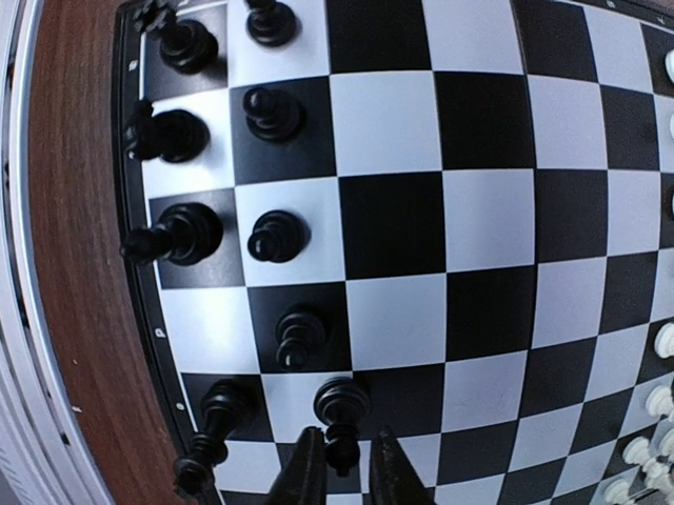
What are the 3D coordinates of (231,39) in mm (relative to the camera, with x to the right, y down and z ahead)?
(-35, -67, 97)

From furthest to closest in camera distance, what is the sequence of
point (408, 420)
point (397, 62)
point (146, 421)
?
1. point (146, 421)
2. point (408, 420)
3. point (397, 62)

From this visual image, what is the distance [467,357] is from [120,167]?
0.443 ft

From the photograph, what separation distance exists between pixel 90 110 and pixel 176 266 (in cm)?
8.2

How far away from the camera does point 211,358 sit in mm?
115

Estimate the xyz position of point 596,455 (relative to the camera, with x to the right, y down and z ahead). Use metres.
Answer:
(0.124, 0.101, 0.124)

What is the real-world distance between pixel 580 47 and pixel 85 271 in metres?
0.22

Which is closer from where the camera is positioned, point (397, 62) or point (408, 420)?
point (397, 62)

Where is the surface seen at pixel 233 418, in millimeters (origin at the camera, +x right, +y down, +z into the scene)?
(-37, 56, 107)

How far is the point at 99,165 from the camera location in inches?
4.74

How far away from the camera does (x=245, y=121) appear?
0.10 m

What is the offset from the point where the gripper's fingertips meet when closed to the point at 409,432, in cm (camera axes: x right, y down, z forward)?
(2.3, 1.3, 2.7)

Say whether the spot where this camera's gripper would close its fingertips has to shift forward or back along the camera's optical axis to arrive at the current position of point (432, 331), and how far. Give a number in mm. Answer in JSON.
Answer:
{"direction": "forward", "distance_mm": 20}

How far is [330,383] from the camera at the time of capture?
11.4 cm

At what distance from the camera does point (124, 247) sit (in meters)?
0.07

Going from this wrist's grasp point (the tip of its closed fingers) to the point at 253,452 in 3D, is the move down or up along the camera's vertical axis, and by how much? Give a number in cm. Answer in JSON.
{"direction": "down", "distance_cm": 2.6}

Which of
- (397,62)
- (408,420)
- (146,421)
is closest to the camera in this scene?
(397,62)

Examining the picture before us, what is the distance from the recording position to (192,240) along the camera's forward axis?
0.10 meters

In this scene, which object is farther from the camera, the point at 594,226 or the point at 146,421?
the point at 146,421

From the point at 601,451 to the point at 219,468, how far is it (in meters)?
0.18

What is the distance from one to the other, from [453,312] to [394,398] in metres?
0.04

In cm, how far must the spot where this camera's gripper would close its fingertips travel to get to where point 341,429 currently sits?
0.5

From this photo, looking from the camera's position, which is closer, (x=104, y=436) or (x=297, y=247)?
(x=297, y=247)

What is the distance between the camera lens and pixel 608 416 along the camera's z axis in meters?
0.12

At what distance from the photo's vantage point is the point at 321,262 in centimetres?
10.9

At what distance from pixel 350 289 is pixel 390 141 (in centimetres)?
4.7

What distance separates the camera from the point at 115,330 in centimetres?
13.3
